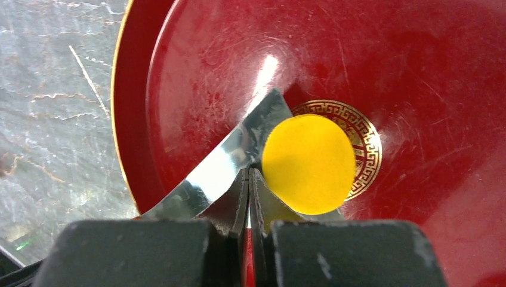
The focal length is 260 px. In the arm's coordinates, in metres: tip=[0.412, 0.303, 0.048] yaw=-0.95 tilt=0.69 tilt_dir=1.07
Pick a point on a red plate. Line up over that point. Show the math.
Red plate: at (132, 119)
Spot straight below the gripper: (267, 156)
Offset right in the image ≈ -0.106 m
Offset up in the image ≈ 0.022 m
Image right, in the arm's axes = (cos(yaw), sin(yaw)) = (cos(-0.95), sin(-0.95)) = (0.582, -0.813)
Image up, in the arm's axes = (-sin(yaw), cos(yaw)) = (0.813, 0.582)
Move = offset right × image right + offset up × image up = -0.106 × (0.582, -0.813) + 0.022 × (0.813, 0.582) = (-0.044, 0.099) m
Goal = tip + move = (0.412, 0.303) + (-0.044, 0.099) = (0.368, 0.402) m
Length of the move = √((-0.044)² + 0.099²) = 0.108 m
Lined up already (within 0.02 m)? 0.108 ≥ 0.02, so no
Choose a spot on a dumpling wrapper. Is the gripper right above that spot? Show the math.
Dumpling wrapper: at (307, 164)
Spot straight below the gripper: (267, 156)
Offset right in the image ≈ 0.033 m
Offset up in the image ≈ 0.012 m (as if seen from straight overhead; perspective puts the point's pixel below the landing spot)
Image right, in the arm's axes = (cos(yaw), sin(yaw)) = (cos(-0.95), sin(-0.95)) = (0.582, -0.813)
Image up, in the arm's axes = (-sin(yaw), cos(yaw)) = (0.813, 0.582)
Move = offset right × image right + offset up × image up = 0.033 × (0.582, -0.813) + 0.012 × (0.813, 0.582) = (0.029, -0.020) m
Goal = tip + move = (0.412, 0.303) + (0.029, -0.020) = (0.441, 0.283) m
Length of the move = √(0.029² + (-0.020)²) = 0.035 m
Lined up (within 0.02 m)? 0.035 ≥ 0.02, so no
